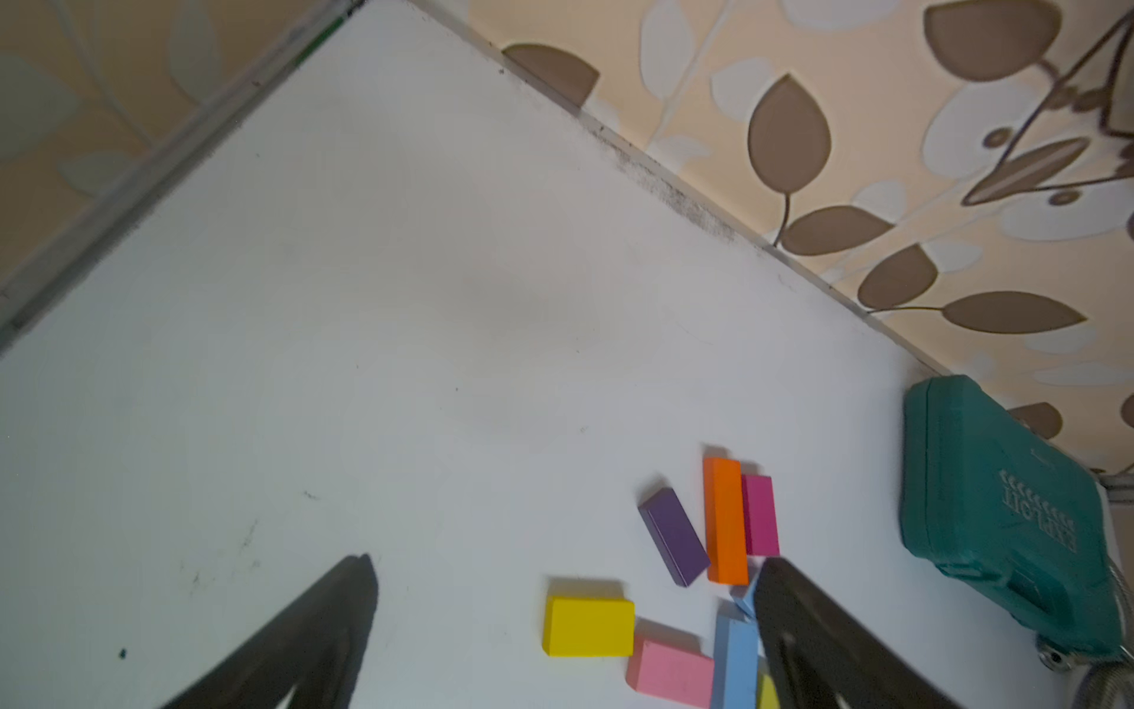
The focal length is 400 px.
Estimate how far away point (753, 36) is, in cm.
33.2
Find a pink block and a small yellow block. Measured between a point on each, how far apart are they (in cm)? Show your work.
Pink block: pixel (667, 673), depth ≈ 26.8 cm
Small yellow block: pixel (588, 626), depth ≈ 25.8 cm
Gap in the image plane ≈ 6.5 cm
Depth gap = 26.8 − 25.8 = 1.0 cm
Distance = √(gap in the image plane² + depth gap²) = √(6.5² + 1.0²) = 6.6 cm
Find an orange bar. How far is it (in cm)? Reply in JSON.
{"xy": [722, 471], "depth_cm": 32.8}
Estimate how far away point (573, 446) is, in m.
0.303
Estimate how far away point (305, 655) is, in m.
0.071
